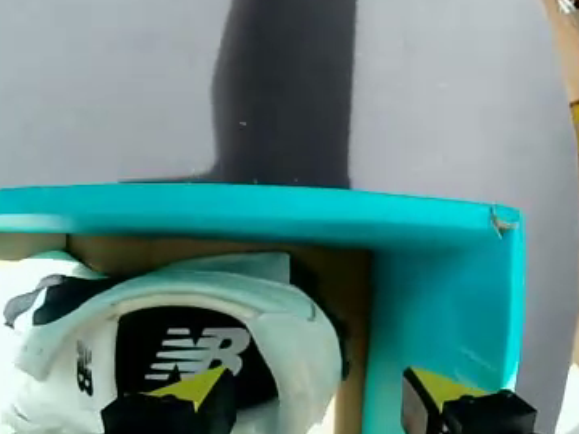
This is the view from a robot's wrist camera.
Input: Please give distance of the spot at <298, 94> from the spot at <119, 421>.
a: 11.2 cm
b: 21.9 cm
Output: b: 21.9 cm
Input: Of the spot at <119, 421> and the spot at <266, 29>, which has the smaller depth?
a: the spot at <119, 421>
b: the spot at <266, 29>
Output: a: the spot at <119, 421>
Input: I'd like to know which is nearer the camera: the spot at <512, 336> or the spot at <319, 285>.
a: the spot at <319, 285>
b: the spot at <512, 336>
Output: b: the spot at <512, 336>
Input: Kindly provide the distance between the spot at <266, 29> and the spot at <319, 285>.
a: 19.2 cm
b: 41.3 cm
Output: a: 19.2 cm
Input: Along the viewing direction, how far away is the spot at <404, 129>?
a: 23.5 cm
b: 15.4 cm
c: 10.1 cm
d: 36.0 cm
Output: a: 23.5 cm
